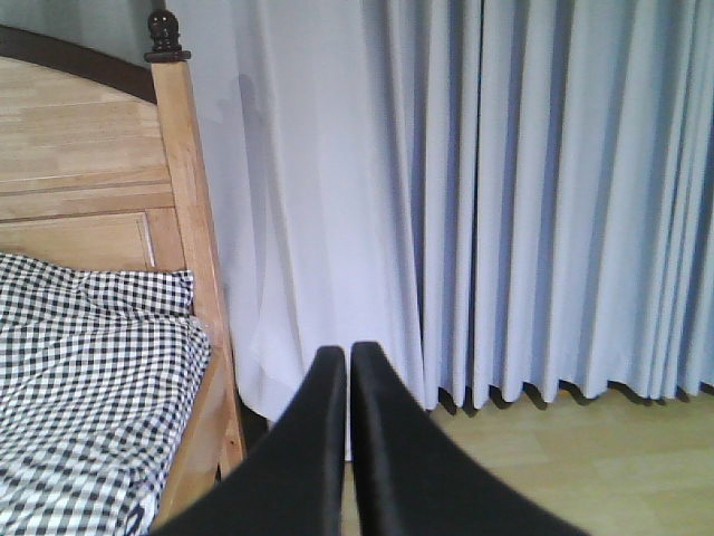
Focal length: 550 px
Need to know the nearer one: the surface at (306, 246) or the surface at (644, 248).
That's the surface at (306, 246).
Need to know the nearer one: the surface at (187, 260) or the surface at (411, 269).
That's the surface at (187, 260).
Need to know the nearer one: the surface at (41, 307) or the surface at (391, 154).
That's the surface at (41, 307).
